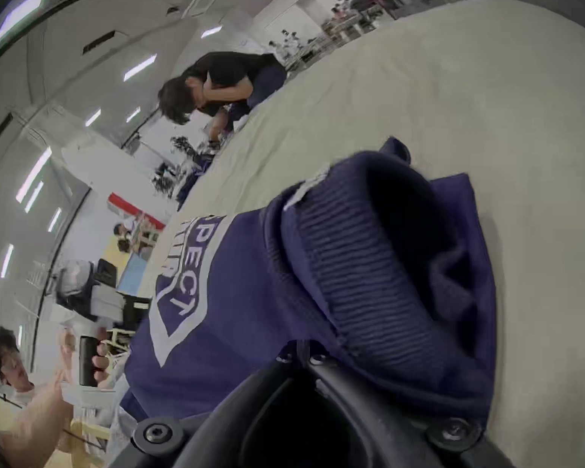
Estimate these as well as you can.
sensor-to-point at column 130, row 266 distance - 246.8 centimeters
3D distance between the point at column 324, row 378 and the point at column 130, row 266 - 335.0 centimeters
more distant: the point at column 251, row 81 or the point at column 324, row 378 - the point at column 251, row 81
